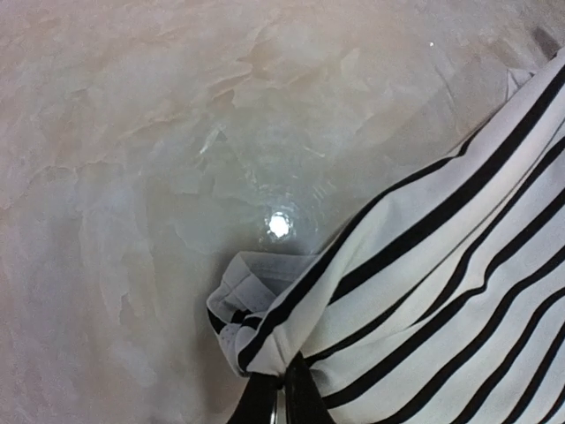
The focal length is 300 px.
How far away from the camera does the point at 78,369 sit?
0.349 ft

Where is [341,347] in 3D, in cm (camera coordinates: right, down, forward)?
(2.0, 4.7, 9.2)

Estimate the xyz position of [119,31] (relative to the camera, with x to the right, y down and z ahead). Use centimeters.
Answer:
(-9.2, -10.1, 13.5)

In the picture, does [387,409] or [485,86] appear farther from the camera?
[485,86]

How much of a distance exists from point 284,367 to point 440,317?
0.064m

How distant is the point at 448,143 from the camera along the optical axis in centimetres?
13.0

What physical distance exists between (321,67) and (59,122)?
139mm

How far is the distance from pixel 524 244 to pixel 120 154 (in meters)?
0.190

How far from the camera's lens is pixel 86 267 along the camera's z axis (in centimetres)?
11.5

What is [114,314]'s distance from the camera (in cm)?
11.2

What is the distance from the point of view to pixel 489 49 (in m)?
0.142

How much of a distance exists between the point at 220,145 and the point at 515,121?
139mm

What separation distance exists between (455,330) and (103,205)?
0.515 feet

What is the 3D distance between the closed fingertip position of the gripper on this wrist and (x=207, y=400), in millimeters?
46

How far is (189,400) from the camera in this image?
0.107m

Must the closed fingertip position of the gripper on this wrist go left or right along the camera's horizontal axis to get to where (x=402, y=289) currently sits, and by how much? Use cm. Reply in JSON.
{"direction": "right", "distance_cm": 4.1}

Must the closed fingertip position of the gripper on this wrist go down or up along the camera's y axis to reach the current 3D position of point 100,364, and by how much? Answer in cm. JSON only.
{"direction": "down", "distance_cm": 1.9}

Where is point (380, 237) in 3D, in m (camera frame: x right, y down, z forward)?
(0.033, 0.010, 0.095)

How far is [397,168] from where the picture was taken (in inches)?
4.97

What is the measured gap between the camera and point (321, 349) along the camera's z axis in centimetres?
9.0

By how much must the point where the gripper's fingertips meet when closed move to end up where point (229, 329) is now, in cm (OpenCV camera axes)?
(-1.8, -1.0, 0.5)

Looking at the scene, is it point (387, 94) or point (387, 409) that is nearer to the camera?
point (387, 409)

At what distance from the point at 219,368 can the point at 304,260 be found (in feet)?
0.190

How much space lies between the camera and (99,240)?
117 mm

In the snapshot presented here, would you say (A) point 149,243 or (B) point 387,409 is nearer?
(B) point 387,409
